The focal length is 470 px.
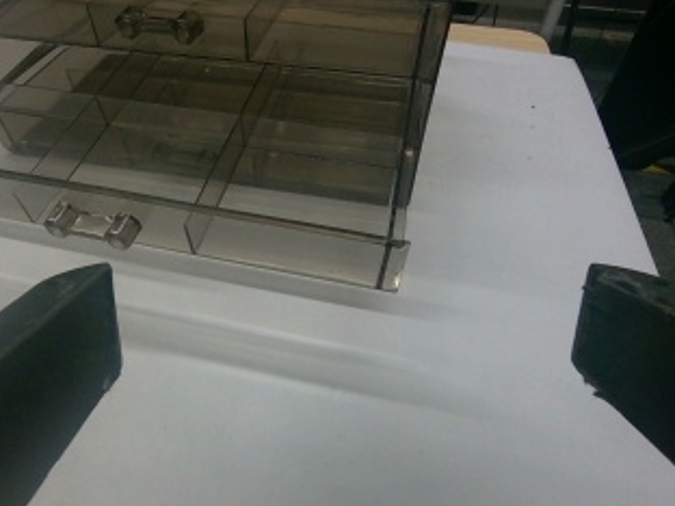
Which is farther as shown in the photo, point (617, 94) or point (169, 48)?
point (617, 94)

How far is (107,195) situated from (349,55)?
11.1 centimetres

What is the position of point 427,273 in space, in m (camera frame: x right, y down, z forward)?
(0.041, 0.009, 0.220)

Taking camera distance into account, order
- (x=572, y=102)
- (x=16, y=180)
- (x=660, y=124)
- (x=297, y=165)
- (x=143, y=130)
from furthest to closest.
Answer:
(x=660, y=124)
(x=572, y=102)
(x=297, y=165)
(x=143, y=130)
(x=16, y=180)

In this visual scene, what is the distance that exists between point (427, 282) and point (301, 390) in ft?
0.253

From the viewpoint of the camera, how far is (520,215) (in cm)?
25.1

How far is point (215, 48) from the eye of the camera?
19.7 centimetres

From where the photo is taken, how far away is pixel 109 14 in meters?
0.193

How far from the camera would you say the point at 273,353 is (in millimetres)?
187

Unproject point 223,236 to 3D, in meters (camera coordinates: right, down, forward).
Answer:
(-0.041, -0.006, 0.167)

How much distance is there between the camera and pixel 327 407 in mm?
174

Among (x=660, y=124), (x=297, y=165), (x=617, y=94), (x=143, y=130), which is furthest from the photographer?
(x=617, y=94)

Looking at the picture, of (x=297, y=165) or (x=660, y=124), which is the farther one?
(x=660, y=124)

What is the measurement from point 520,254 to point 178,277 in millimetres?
161

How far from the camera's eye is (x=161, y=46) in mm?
194

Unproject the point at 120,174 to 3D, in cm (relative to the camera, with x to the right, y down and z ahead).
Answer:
(-12.1, -4.4, 25.2)

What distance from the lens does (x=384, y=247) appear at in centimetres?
15.3

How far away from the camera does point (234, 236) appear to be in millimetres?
166

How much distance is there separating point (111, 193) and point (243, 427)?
0.096 m

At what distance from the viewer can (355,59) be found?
7.67 inches

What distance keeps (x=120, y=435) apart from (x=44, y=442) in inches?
4.32

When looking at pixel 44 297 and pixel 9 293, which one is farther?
pixel 9 293
